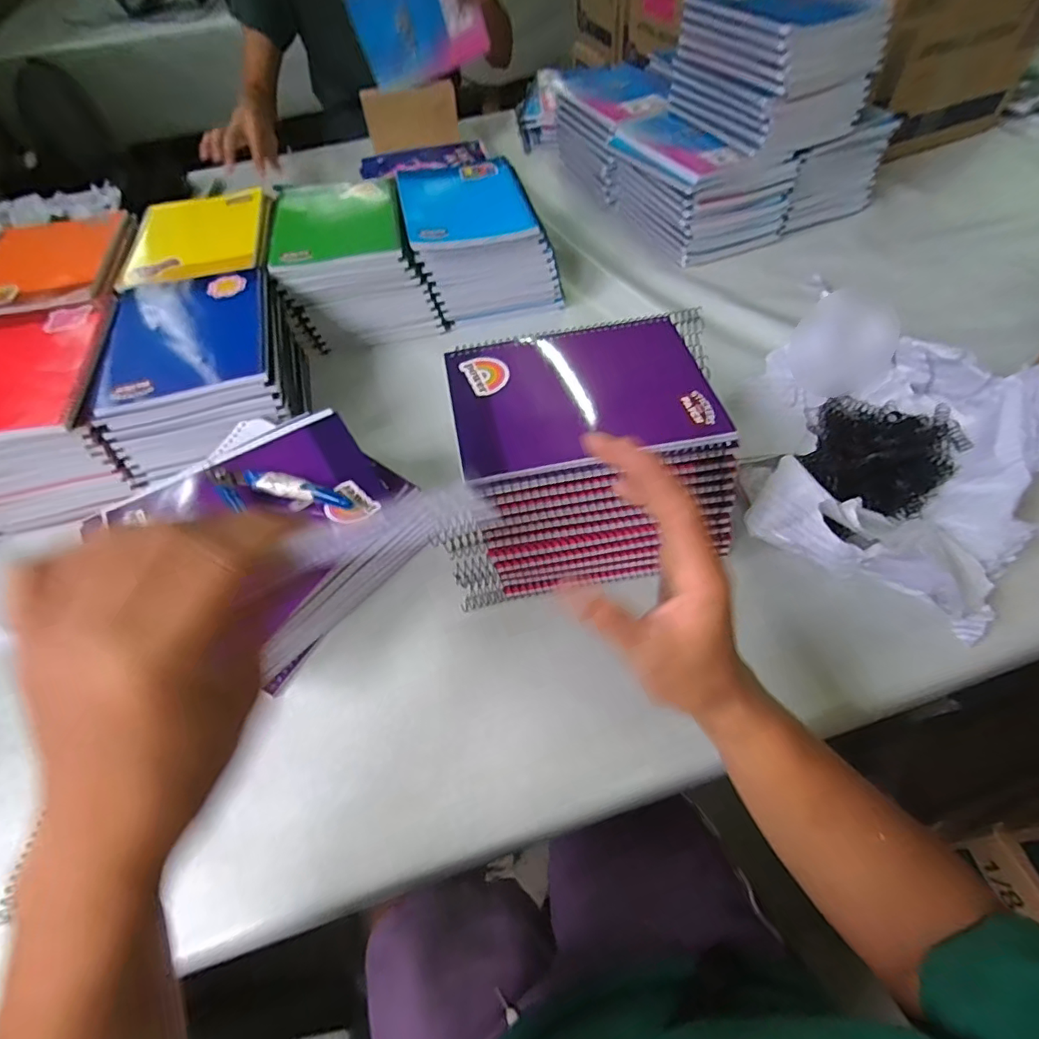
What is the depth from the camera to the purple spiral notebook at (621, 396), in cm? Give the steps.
Edges: (453, 418), (708, 380)
Real size parallel to the image plane ≈ 19.8 cm
Size in pixels = √((708 - 453)² + (418 - 380)²) = 258 px
Focal length ≈ 530 px
Depth = focal length × real size / size in pixels = 530 × 19.8 / 258 = 40.7 cm
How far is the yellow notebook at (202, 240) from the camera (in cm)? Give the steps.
Edges: (116, 289), (270, 196)
Real size parallel to the image plane ≈ 21.3 cm
Size in pixels = √((270 - 116)² + (289 - 196)²) = 180 px
Depth = focal length × real size / size in pixels = 530 × 21.3 / 180 = 62.7 cm
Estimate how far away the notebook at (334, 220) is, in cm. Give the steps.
Edges: (270, 231), (398, 211)
Real size parallel to the image plane ≈ 15.5 cm
Size in pixels = √((398 - 270)² + (231 - 211)²) = 130 px
Depth = focal length × real size / size in pixels = 530 × 15.5 / 130 = 63.2 cm
